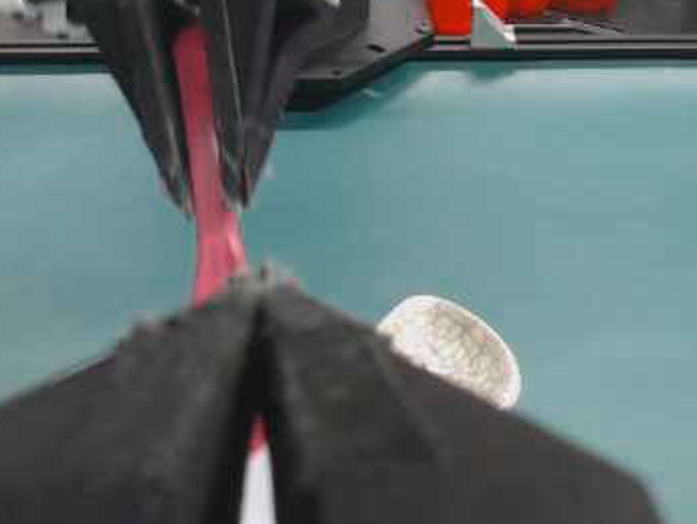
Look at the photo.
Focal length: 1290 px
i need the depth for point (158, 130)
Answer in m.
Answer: Around 0.355 m
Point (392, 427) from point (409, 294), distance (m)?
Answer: Around 0.541 m
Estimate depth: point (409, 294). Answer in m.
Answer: Around 0.617 m
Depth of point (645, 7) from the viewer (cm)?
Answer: Around 89.6 cm
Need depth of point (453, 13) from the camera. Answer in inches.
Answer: Around 33.2 in
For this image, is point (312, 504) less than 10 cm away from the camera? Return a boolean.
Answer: True
